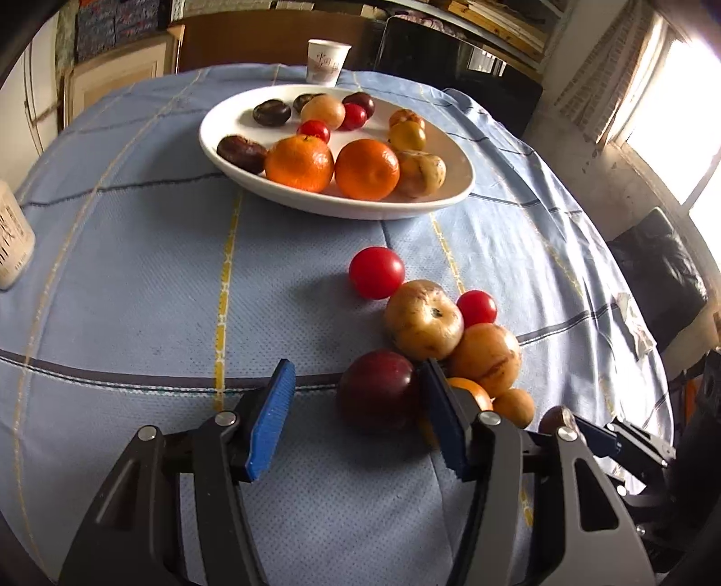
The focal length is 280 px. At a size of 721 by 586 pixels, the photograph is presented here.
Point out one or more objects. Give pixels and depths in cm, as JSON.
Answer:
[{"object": "dark plum", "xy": [360, 103], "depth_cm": 26.1}, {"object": "counter", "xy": [134, 293], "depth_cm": 12.9}, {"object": "white bowl", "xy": [450, 198], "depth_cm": 18.0}]

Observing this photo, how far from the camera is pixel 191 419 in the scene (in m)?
0.107

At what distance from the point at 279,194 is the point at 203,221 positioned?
65mm

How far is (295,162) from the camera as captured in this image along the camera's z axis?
154 mm

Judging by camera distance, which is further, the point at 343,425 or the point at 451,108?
the point at 451,108

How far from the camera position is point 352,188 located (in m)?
0.175

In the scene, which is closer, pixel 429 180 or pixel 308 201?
pixel 308 201

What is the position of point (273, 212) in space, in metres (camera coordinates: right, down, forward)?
(-0.060, -0.060, 0.186)

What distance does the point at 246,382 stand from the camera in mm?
125

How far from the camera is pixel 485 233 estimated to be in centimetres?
23.8

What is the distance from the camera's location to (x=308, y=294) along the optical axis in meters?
0.159

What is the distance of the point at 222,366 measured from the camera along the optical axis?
12.5 cm

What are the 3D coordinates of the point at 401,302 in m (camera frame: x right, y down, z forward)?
(0.023, 0.003, 0.139)

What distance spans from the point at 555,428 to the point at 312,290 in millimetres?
157

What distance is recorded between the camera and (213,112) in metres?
0.188

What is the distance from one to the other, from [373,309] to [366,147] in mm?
107

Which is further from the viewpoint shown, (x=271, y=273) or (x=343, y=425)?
(x=271, y=273)

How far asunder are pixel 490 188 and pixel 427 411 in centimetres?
29.8
